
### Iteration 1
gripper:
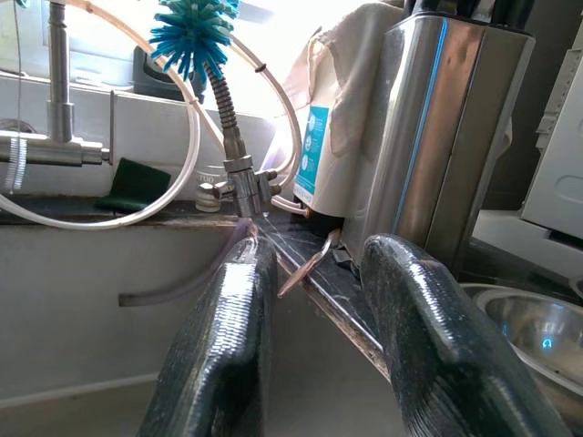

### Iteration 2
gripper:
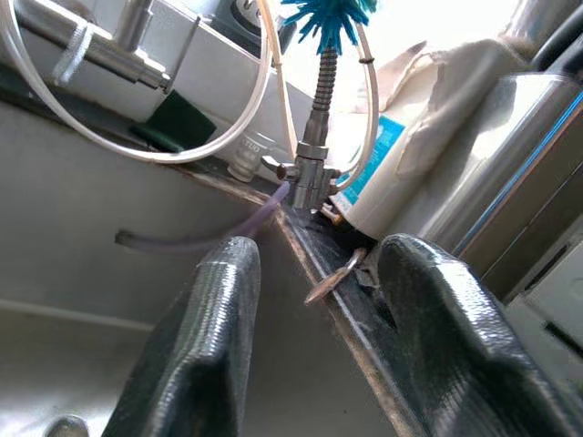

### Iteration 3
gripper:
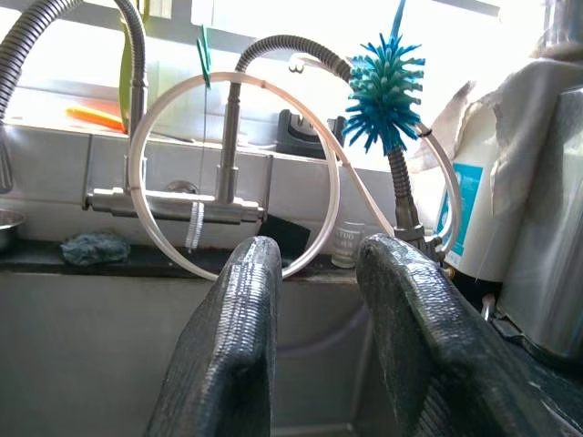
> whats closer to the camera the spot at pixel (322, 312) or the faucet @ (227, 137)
The faucet @ (227, 137).
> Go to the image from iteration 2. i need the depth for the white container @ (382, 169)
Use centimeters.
38.8 cm.
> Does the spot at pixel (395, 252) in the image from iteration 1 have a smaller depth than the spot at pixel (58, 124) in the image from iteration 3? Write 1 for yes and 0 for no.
1
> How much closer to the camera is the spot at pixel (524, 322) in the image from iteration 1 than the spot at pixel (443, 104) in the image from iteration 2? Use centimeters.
10.5 cm.
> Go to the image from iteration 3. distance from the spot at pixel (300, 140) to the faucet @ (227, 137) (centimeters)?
12.4 cm.
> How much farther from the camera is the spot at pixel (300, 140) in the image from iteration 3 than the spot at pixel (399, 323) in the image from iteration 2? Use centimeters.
39.6 cm.
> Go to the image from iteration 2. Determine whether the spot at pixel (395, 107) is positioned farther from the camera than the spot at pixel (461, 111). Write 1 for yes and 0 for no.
1
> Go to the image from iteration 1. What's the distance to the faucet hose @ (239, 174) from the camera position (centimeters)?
31.5 cm.
